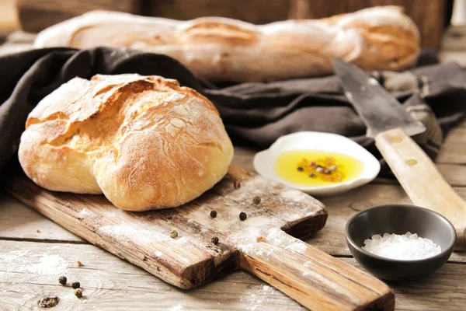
- the long baguette seen at [252, 40]/the golden bread crust seen at [126, 141] farther from lens: long baguette
- Euclidean distance the white ceramic bowl seen at [321, 145] to the long baguette seen at [252, 40] (cm): 20.5
- camera distance the knife blade seen at [374, 102] minus the black ceramic bowl seen at [400, 227] (cm): 18.1
- depth at the white ceramic bowl seen at [321, 145] (cm): 77.3
- the point at [21, 209] depth value (cm): 69.6
- the point at [278, 166] distance to camera (cm): 74.1
- the knife blade seen at [374, 102] ↔ the golden bread crust seen at [126, 141] distance (cm): 27.2
